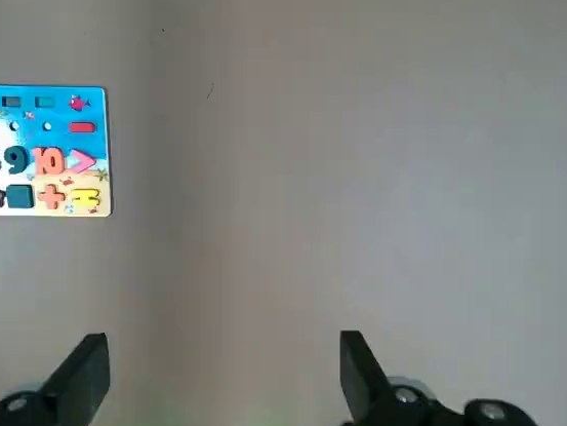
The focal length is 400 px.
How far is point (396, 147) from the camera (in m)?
0.54
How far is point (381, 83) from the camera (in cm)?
52.4
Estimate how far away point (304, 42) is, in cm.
51.5
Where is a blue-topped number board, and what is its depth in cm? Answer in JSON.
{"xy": [7, 149], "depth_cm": 53.9}
